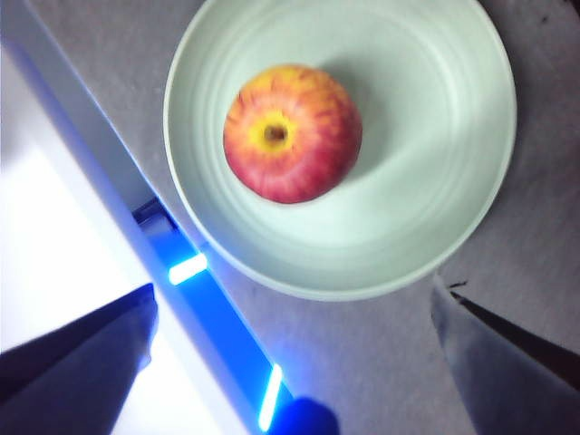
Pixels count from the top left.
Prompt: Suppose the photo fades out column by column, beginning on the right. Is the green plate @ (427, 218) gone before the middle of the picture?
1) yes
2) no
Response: 1)

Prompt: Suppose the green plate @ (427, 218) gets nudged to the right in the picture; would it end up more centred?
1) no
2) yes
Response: 1)

